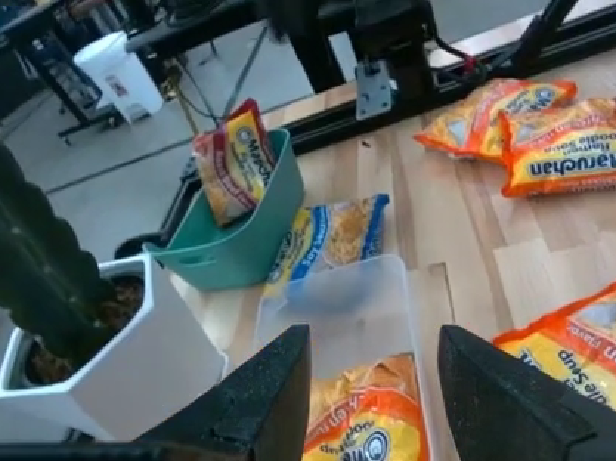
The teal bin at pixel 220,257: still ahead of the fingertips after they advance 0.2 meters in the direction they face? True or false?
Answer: true
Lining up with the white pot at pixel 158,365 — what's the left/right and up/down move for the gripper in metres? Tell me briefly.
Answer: Jog 0.138 meters to the left and 0.136 meters down.
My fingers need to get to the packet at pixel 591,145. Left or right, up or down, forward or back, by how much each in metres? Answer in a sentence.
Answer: Shift 0.219 meters to the right, 0.008 meters up and 0.336 meters forward.
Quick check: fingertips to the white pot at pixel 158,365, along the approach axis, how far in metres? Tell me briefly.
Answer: About 0.206 meters along the axis.
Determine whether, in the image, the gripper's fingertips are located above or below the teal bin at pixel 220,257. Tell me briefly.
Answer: The gripper's fingertips appear below the teal bin at pixel 220,257 in the image.
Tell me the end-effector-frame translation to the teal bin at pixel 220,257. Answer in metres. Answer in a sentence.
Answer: Go 0.125 meters to the left, 0.108 meters down and 0.364 meters forward.
